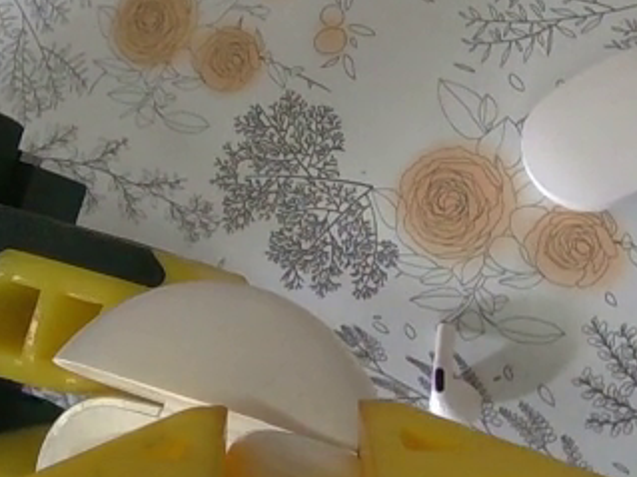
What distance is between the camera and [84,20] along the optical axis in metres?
0.331

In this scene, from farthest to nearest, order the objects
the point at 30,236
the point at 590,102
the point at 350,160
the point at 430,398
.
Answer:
the point at 350,160, the point at 430,398, the point at 590,102, the point at 30,236

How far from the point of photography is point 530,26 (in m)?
0.272

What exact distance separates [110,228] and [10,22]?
0.114 metres

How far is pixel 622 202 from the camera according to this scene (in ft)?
0.847

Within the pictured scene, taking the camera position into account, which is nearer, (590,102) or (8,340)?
(8,340)

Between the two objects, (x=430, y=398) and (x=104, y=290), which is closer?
(x=104, y=290)

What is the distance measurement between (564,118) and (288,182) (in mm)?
103

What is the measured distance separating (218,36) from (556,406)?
0.185 metres

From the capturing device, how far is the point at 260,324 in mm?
103

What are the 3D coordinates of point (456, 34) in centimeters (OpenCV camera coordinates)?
(5.0, -7.4, 28.0)

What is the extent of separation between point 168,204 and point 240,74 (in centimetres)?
5.9

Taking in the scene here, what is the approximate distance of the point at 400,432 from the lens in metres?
0.085

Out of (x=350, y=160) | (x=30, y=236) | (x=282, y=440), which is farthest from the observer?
(x=350, y=160)

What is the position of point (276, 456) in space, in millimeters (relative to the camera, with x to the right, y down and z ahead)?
(-5, 25, 93)

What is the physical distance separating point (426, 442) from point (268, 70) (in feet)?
0.774

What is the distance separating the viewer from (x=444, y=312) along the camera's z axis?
27.2 cm

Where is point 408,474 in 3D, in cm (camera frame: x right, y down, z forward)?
(0.8, 2.2, 7.6)

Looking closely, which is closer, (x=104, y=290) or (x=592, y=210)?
(x=104, y=290)

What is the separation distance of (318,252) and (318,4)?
9.6 centimetres

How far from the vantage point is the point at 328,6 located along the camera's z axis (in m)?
0.296

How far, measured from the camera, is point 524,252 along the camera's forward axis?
0.266m

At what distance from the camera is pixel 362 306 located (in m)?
0.281
